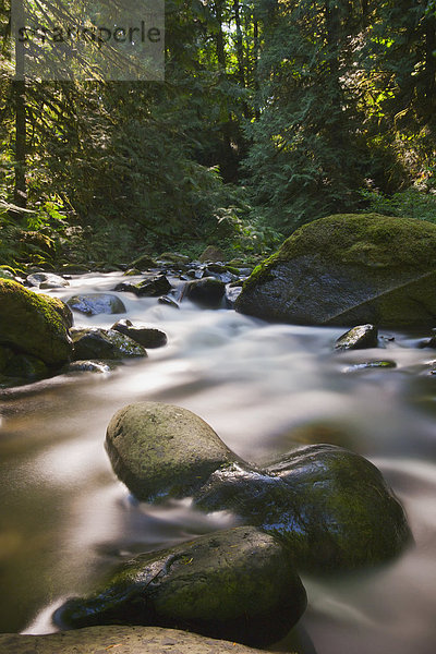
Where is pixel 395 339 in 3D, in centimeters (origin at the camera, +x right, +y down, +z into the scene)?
(228, 16, 555)

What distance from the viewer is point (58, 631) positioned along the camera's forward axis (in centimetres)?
150

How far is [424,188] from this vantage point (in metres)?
11.0

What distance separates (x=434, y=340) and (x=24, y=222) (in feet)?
31.4

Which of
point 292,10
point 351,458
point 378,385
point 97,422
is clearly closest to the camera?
point 351,458

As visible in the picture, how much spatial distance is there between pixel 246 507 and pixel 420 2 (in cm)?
1249

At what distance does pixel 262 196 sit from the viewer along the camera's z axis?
16938mm

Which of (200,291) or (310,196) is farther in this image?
(310,196)

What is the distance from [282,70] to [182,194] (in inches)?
273

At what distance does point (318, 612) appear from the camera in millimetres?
1636

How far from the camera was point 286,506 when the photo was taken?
205cm

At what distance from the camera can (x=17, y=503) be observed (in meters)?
2.30

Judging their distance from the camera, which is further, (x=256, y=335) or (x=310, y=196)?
(x=310, y=196)

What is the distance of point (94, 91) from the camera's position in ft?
28.4

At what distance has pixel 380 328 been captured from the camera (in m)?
6.11

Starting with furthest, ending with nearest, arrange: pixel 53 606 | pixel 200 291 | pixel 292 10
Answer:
pixel 292 10 > pixel 200 291 > pixel 53 606

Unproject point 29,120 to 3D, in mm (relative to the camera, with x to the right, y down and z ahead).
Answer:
(-3924, -4310, 9008)

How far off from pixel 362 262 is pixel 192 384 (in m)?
3.36

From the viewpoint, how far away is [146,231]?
54.1 ft

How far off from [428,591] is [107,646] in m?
1.29

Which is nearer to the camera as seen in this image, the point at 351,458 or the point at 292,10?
the point at 351,458

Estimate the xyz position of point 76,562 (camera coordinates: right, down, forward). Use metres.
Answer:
(-0.61, 1.03, 1.88)

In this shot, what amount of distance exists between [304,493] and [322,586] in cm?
40
